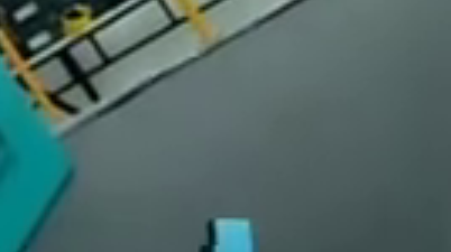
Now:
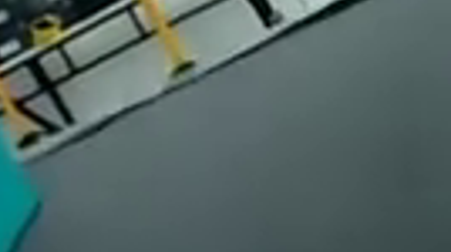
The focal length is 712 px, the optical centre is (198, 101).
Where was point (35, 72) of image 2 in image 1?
[67, 63]
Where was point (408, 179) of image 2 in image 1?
[448, 105]
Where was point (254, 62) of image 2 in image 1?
[281, 21]
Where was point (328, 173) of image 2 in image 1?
[364, 108]
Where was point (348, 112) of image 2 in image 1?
[382, 53]
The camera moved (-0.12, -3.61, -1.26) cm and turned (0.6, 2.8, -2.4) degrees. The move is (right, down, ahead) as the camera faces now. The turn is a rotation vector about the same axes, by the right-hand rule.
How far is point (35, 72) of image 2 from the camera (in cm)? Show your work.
Same point in image 1: (67, 63)
Lens distortion: small
Without the rotation = (67, 63) rotated by (-0.6, -2.8, 2.4) degrees = (32, 64)
Disparity in y = 64 - 72 = -8 px, too small to triangulate
Estimated depth ~ 342.8 cm
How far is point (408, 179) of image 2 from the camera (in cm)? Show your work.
Same point in image 1: (448, 105)
Lens distortion: too large to triangulate
Estimated depth ~ 42.8 cm
